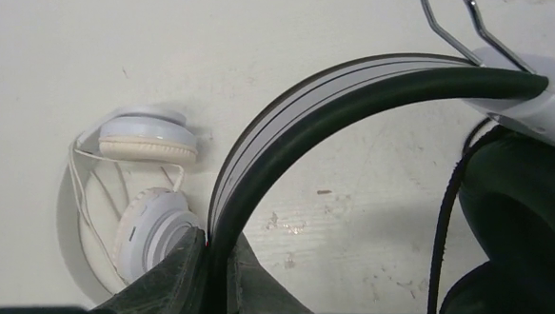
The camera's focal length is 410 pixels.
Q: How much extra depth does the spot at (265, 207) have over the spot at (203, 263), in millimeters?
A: Close to 281 mm.
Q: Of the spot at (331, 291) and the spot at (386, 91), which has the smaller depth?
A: That's the spot at (386, 91).
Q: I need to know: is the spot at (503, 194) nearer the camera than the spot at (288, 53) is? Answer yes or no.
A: Yes
